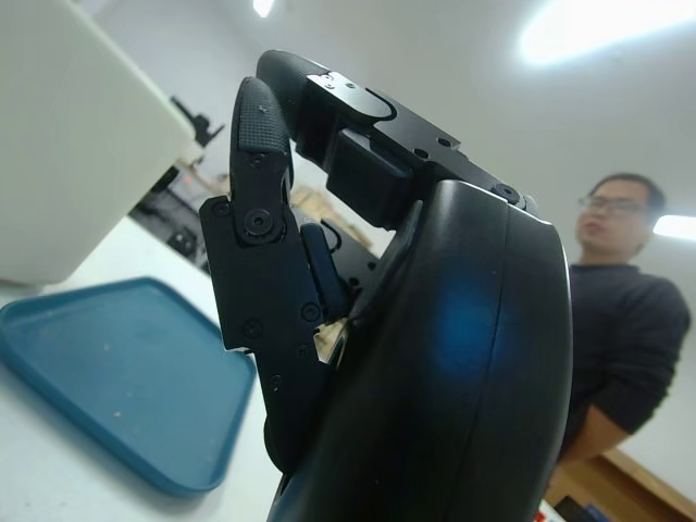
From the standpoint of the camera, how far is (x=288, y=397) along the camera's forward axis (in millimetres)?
73

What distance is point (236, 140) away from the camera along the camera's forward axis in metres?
0.08

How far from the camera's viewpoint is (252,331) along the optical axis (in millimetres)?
75

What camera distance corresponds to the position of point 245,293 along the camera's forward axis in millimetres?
76

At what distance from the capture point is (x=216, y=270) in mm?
77

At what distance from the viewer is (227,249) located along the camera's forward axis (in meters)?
0.08
